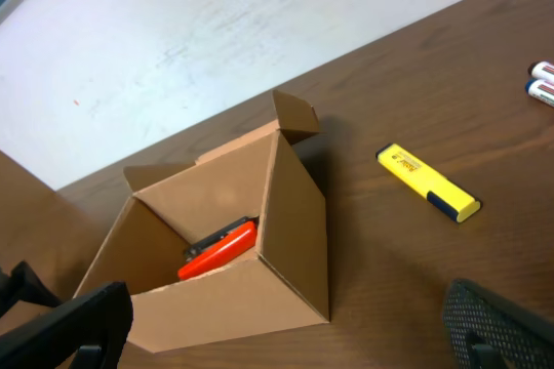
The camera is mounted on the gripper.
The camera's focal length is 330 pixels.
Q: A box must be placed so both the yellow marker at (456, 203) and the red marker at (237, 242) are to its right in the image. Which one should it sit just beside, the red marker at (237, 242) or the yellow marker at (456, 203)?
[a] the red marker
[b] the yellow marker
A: [a]
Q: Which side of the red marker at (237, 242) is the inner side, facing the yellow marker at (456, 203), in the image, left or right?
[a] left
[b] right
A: [b]
